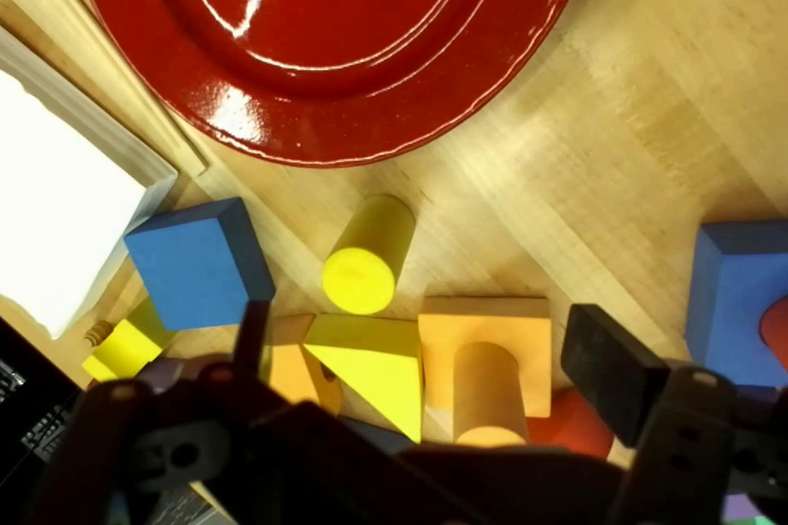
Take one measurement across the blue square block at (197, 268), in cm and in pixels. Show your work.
Real span ≈ 8.0 cm
Edge pixels: (147, 288), (259, 246)
Span in the image = sqrt((259 - 147)^2 + (288 - 246)^2) = 120 px
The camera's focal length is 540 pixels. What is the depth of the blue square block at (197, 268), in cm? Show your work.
Depth = focal length * real span / span in the image = 540 * 8.0 / 120 = 36.0 cm
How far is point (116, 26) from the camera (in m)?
0.300
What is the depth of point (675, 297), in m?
0.300
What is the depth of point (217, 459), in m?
0.115
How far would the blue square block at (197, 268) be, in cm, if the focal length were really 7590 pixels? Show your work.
Depth = focal length * real span / span in the image = 7590 * 8.0 / 120 = 506.0 cm
